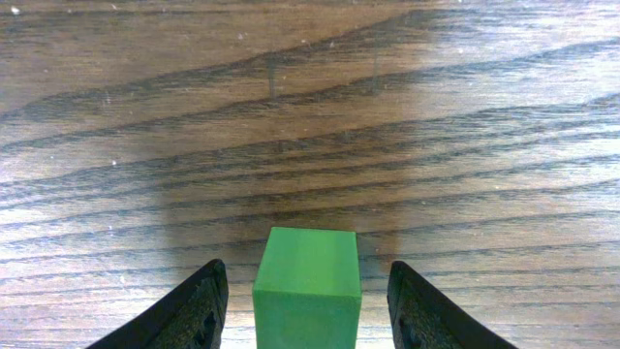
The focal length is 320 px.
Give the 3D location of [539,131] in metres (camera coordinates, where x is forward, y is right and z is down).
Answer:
(0.080, 0.059, -0.012)

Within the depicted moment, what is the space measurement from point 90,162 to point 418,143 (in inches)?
3.69

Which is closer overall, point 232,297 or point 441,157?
point 441,157

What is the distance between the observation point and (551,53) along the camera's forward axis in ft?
0.24

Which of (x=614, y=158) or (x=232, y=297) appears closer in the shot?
(x=614, y=158)

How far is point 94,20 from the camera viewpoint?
3.01 inches

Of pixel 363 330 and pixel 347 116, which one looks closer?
pixel 347 116

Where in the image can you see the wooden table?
(310, 116)

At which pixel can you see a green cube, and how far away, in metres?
(308, 284), 0.077 metres

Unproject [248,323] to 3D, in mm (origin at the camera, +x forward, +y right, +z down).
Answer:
(67, -13, 31)

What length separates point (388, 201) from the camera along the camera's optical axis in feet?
0.30

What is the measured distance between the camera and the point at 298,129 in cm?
8.4

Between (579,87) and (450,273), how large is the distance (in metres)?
0.06

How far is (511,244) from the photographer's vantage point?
0.311 ft

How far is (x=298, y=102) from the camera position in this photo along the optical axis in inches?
3.21

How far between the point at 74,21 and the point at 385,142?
8.3cm

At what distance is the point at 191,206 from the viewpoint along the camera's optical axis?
0.318 ft

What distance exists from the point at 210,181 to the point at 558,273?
110mm

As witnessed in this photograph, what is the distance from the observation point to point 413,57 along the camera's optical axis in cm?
7.5
